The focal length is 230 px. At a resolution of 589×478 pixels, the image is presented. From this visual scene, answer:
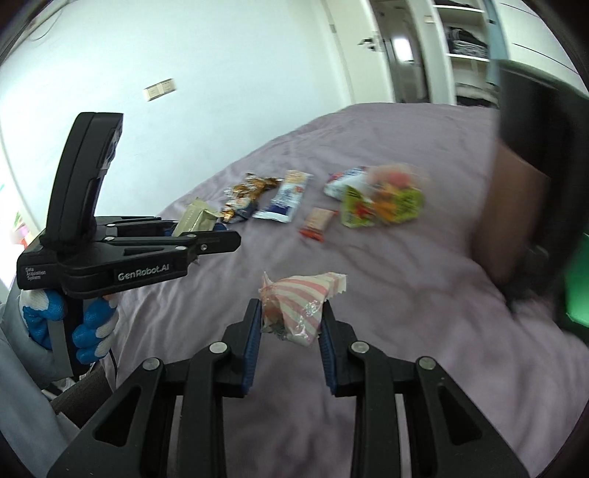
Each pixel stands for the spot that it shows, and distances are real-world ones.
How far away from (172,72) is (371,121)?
1042mm

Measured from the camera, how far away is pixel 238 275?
262mm

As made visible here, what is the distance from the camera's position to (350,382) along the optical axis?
62 mm

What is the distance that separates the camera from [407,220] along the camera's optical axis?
0.258 meters

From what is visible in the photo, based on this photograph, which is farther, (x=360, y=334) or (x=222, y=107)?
(x=222, y=107)

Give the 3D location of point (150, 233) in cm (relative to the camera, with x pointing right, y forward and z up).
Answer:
(-11.5, 16.6, 1.2)

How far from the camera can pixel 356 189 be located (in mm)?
247

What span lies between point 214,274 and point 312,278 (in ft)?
0.623

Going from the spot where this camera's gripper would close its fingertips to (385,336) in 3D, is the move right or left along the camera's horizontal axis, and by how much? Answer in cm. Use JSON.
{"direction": "right", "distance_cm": 7.8}

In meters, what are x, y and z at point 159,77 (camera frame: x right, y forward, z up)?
(-0.665, 0.786, 0.883)

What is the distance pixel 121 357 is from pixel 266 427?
20.0 centimetres

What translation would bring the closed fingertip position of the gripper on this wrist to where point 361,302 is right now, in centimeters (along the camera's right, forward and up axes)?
(6.6, 6.5, -1.4)

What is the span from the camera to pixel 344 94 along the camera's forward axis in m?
1.825

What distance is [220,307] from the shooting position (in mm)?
231

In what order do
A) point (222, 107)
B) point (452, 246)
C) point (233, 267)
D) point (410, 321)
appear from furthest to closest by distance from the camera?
1. point (222, 107)
2. point (233, 267)
3. point (452, 246)
4. point (410, 321)

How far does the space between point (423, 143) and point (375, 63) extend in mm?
1263

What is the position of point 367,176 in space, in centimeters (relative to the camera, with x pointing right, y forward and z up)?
(9.7, 25.6, 8.6)

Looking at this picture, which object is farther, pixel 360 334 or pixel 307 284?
pixel 360 334

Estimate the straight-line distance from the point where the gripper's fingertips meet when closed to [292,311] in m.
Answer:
0.032

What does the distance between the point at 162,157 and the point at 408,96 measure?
3.297 metres

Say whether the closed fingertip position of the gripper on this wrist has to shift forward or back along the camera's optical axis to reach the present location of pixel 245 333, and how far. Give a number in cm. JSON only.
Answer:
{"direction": "back", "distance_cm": 4.5}

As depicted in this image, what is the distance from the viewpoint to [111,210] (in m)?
0.868

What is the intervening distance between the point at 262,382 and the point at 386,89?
1704 mm

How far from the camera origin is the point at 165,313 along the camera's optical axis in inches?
9.55

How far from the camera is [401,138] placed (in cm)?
46.5

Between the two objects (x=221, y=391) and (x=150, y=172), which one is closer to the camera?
(x=221, y=391)

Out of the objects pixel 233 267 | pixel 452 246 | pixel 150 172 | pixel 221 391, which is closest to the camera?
pixel 221 391
